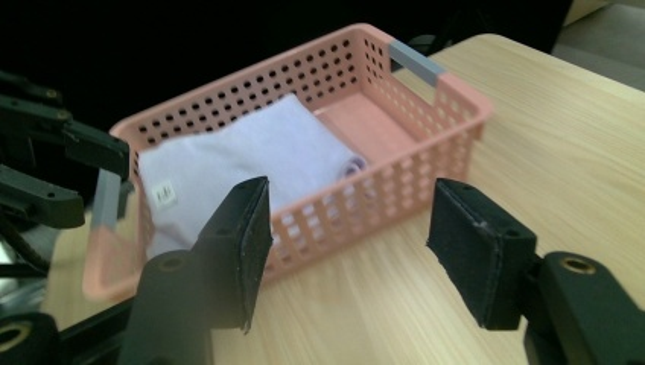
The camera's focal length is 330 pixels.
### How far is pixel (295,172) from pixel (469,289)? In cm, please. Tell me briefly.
roughly 24.4 centimeters

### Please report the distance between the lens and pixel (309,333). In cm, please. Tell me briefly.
23.6 centimeters, roughly.

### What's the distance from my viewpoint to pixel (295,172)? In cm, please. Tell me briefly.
Close to 31.5 centimeters.

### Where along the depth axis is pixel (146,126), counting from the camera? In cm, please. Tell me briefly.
I'd estimate 35.1 centimeters.

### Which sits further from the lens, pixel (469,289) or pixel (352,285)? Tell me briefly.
Pixel (352,285) is further away.

